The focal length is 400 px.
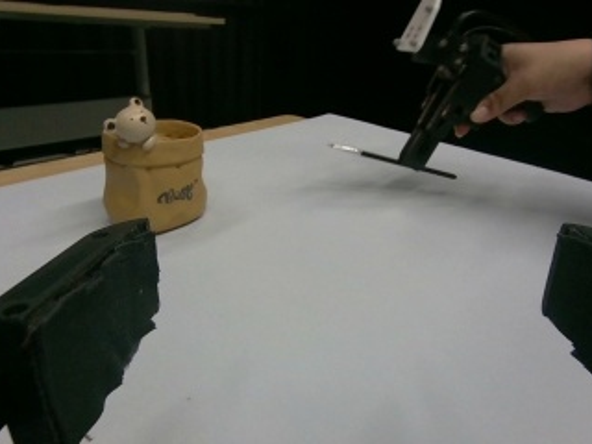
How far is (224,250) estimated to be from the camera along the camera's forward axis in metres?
0.323

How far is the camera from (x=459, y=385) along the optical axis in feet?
0.716

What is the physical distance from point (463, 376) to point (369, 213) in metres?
0.205

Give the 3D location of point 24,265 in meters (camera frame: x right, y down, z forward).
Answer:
(-0.190, 0.031, 0.288)

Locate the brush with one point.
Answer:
[391, 160]

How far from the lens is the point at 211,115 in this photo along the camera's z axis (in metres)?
2.594

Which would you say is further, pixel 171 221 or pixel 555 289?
pixel 171 221

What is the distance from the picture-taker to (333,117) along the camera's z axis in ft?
2.478

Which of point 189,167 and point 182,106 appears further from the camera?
point 182,106

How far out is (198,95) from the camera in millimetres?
2457

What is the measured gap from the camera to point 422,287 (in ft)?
0.976

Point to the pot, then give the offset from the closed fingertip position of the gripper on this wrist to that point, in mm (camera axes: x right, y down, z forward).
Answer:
(154, 172), offset (-122, -45, 199)

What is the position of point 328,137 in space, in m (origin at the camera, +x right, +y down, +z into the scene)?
(0.052, -0.134, 0.637)

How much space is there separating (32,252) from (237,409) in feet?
0.683

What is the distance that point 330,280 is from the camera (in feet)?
0.981

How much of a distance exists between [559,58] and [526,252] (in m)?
0.185

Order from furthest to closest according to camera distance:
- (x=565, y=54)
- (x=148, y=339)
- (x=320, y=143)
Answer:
(x=320, y=143) > (x=565, y=54) > (x=148, y=339)

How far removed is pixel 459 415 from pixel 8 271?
11.78 inches

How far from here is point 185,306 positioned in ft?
0.860
